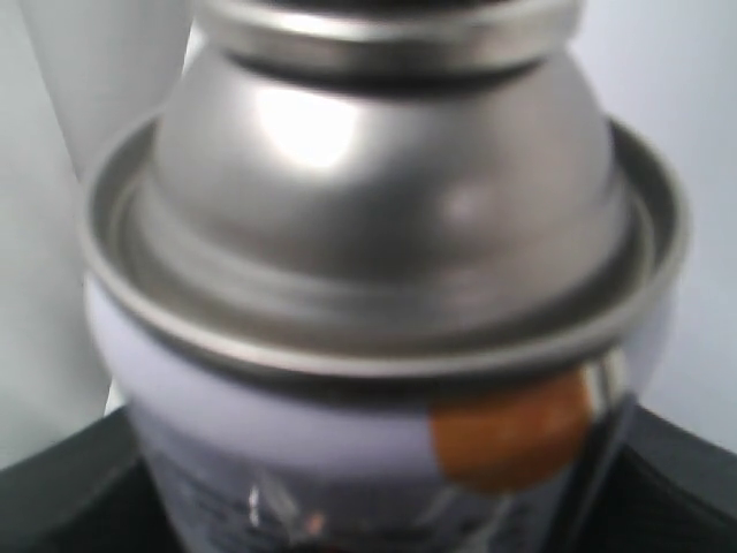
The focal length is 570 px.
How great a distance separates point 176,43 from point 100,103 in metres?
0.07

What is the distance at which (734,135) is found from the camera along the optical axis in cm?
14.3

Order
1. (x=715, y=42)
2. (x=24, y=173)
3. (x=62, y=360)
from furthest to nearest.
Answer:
1. (x=62, y=360)
2. (x=24, y=173)
3. (x=715, y=42)

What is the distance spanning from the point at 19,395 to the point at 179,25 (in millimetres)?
366

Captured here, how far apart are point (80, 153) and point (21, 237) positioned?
8.2 centimetres

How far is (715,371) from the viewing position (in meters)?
0.15

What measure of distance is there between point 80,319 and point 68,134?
0.591 feet

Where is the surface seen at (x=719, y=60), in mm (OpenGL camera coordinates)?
(89, 48, -145)

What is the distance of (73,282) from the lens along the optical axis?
0.50m

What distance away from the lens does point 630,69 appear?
6.38 inches

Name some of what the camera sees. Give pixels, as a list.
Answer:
- spray can [380,230]

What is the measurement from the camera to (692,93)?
0.493ft

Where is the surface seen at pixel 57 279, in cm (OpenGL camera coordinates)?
(-26.3, -2.4, -48.6)

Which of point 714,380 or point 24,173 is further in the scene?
point 24,173

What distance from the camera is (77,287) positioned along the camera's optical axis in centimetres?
50.2

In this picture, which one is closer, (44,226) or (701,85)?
(701,85)

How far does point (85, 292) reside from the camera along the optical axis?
509 millimetres

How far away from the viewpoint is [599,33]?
0.17m
